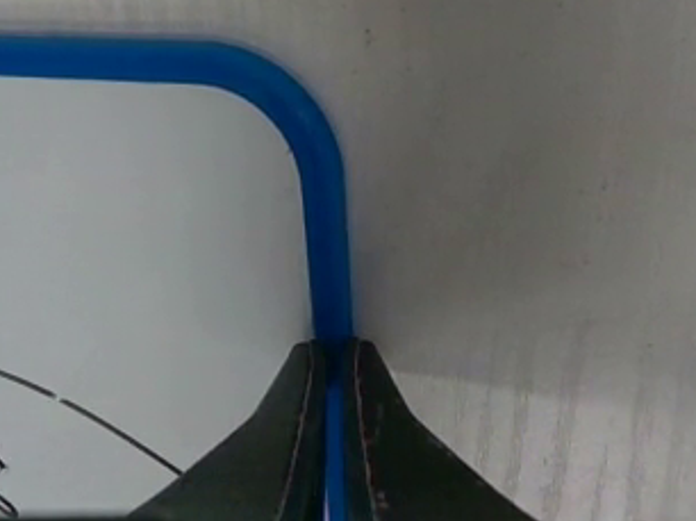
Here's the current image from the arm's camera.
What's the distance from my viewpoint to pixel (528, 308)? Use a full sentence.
The range from the camera to pixel (528, 308) is 14.0 cm.
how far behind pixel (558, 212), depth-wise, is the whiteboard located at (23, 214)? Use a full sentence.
The depth gap between pixel (558, 212) and the farther whiteboard located at (23, 214) is 2.7 cm.
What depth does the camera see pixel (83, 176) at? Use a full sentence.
The camera's distance to pixel (83, 176) comes out to 15.2 cm.
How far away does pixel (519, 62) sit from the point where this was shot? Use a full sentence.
From the look of it, pixel (519, 62) is 12.3 cm from the camera.
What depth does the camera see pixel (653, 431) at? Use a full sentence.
Pixel (653, 431) has a depth from the camera of 14.4 cm.
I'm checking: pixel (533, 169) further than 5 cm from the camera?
Yes
